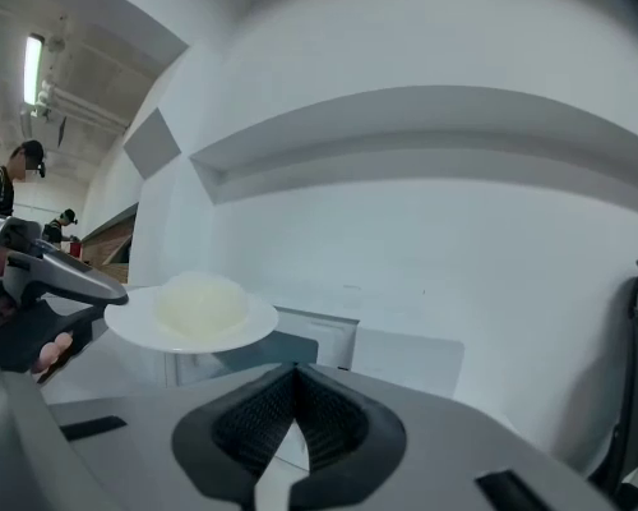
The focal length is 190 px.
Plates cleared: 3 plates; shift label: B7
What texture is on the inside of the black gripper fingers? Small raised bumps
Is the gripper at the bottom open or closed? The gripper's fingertips are apart at the near end but meet at the far end, so it looks closed.
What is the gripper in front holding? It isn't holding anything.
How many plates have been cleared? 3 plates
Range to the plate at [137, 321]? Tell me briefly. Maybe 104 millimetres.
